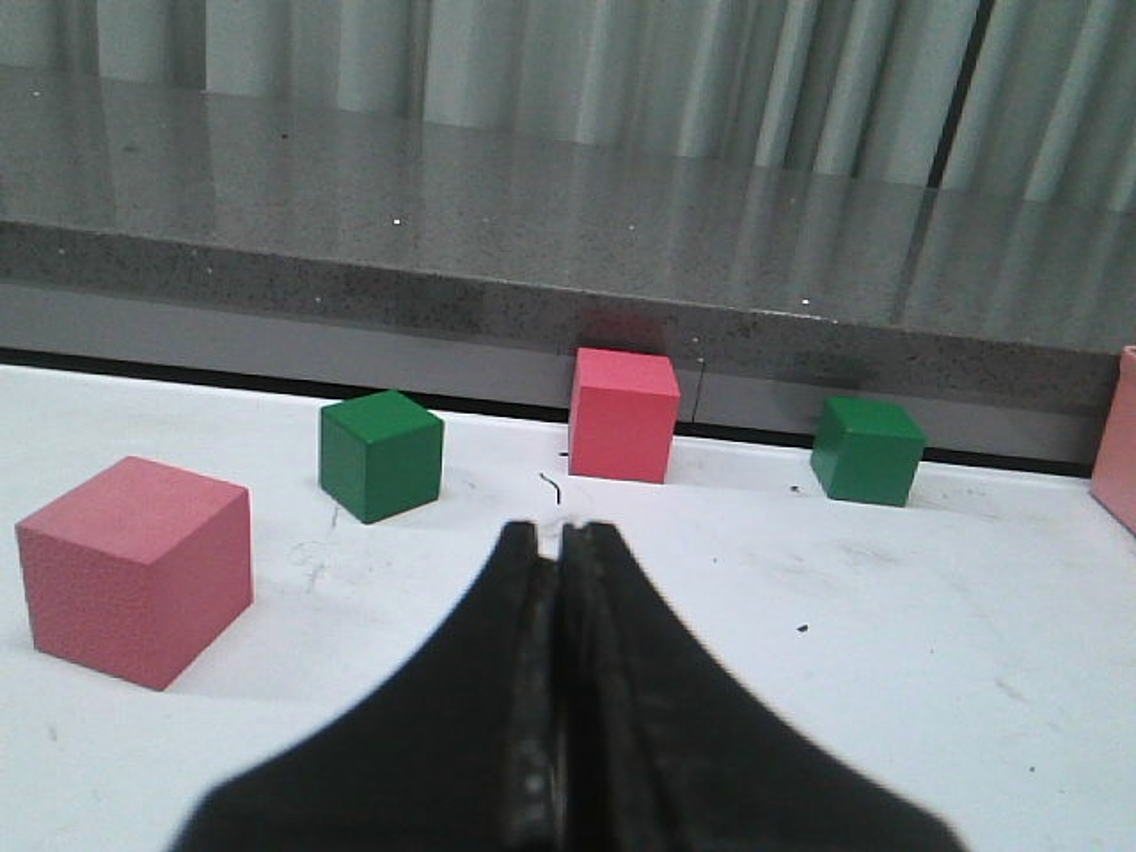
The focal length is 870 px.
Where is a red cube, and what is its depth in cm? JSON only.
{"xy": [625, 391], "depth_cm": 50.4}
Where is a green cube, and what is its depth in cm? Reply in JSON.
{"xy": [380, 442], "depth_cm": 44.3}
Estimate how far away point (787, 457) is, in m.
0.59
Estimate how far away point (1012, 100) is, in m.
1.14
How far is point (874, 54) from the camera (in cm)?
111.5
